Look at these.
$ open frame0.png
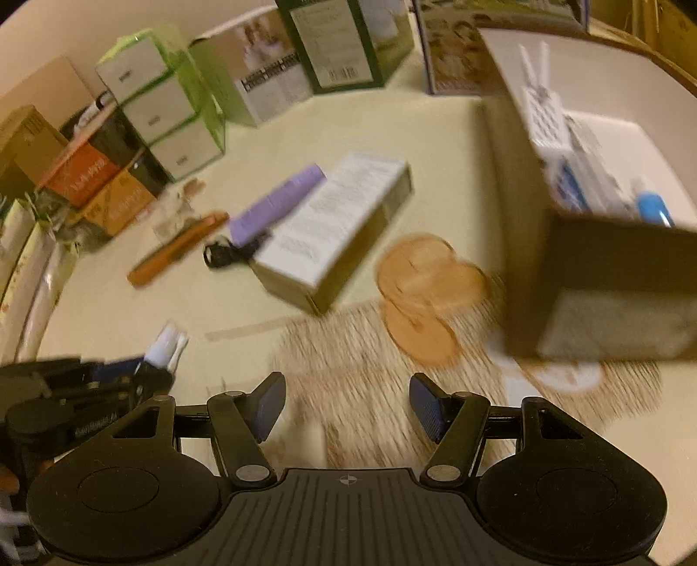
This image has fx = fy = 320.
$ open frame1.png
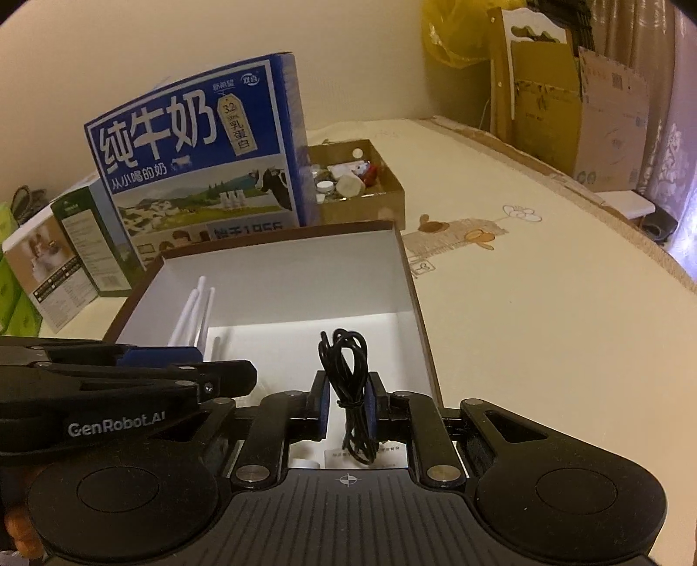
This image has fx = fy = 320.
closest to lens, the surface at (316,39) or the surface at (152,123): The surface at (152,123)
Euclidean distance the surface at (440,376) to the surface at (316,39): 110.0cm
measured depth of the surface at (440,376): 30.7cm
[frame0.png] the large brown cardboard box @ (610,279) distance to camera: 9.6cm
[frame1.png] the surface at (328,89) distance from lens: 95.8cm
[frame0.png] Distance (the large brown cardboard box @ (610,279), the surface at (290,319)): 20.6cm
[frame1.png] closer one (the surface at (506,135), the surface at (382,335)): The surface at (382,335)
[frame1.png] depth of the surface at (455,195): 57.5cm
